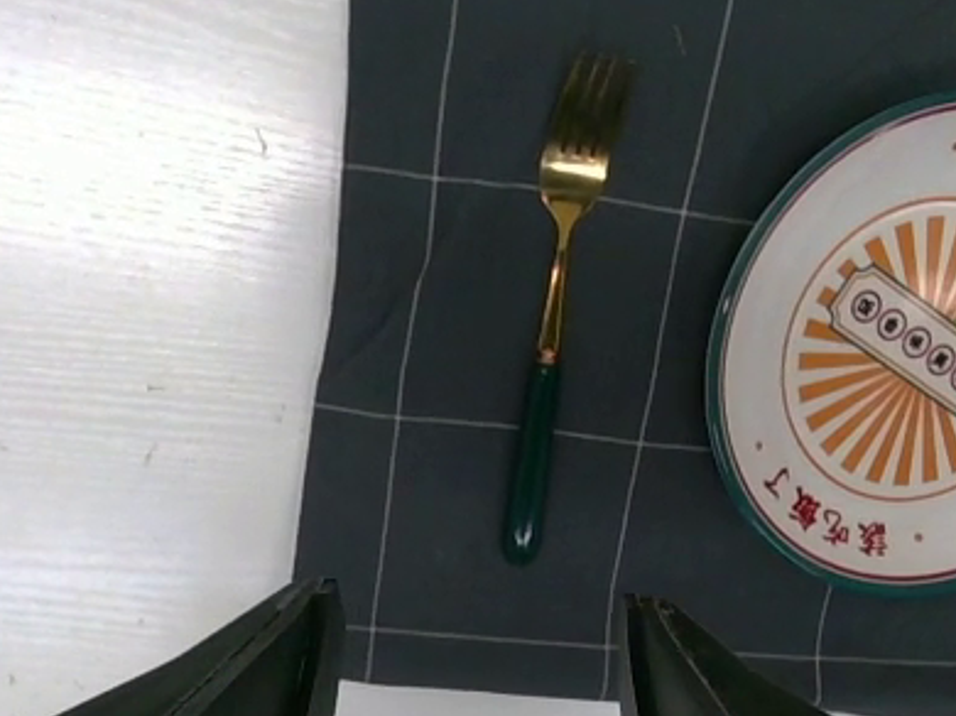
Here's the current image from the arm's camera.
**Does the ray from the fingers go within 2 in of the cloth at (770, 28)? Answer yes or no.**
No.

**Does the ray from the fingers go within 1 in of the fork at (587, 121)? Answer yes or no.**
No.

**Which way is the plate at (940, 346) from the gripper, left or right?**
Right.

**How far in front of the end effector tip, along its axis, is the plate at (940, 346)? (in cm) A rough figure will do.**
Roughly 22 cm.

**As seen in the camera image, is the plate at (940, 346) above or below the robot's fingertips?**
Above.

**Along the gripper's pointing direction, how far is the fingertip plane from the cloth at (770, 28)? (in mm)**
Roughly 262 mm.

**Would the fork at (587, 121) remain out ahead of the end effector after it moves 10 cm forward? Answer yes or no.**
Yes.

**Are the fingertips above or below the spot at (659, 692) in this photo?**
Above.

